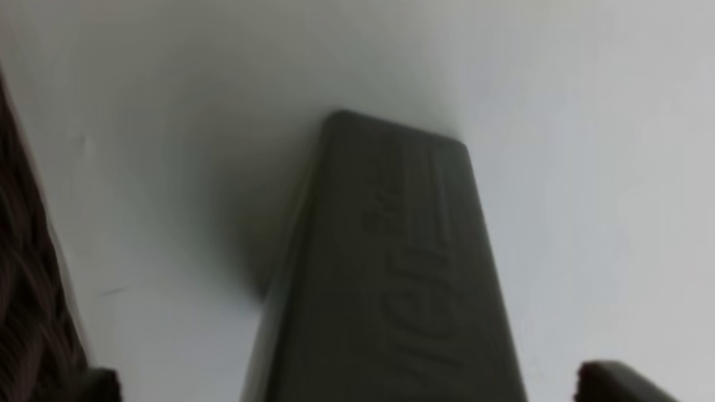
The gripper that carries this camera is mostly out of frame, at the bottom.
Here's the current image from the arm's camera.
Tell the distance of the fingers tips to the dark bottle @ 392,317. About 2.6 cm straight-line.
